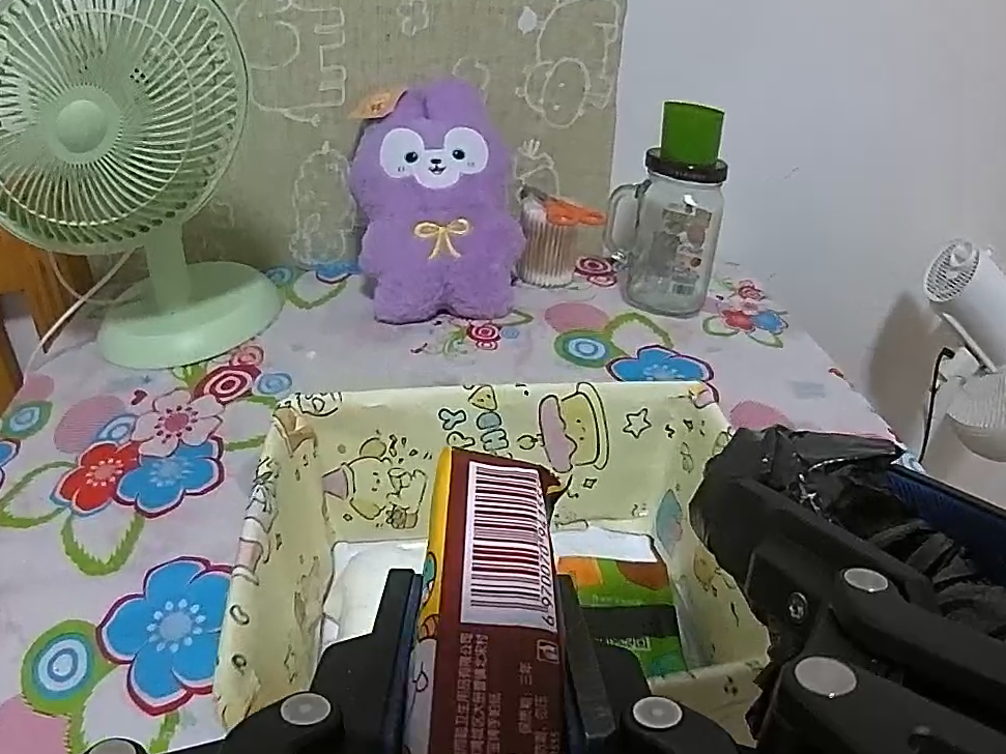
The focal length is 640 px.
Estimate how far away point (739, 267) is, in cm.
65.0
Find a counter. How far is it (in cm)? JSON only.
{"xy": [73, 427], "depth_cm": 40.7}
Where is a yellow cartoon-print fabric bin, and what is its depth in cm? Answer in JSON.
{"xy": [302, 489], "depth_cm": 26.7}
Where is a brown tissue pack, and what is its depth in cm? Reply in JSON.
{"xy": [504, 634], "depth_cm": 8.7}
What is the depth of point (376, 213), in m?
0.509
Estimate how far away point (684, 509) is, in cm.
28.4
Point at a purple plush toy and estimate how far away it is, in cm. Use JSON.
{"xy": [438, 204], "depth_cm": 49.3}
